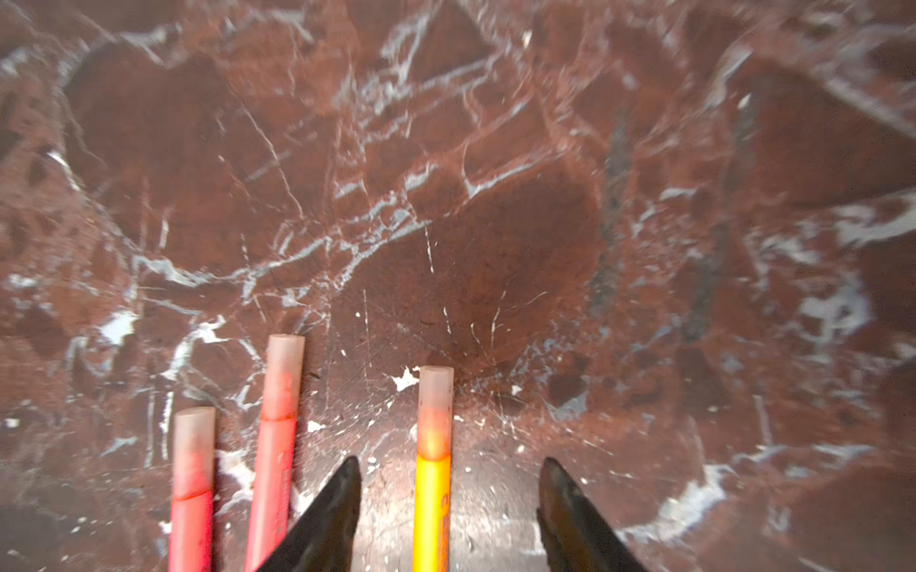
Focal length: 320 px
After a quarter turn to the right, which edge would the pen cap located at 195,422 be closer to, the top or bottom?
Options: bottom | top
top
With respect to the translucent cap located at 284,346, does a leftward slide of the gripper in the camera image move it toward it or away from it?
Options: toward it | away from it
toward it
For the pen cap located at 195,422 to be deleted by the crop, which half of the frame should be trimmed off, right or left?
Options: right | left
left
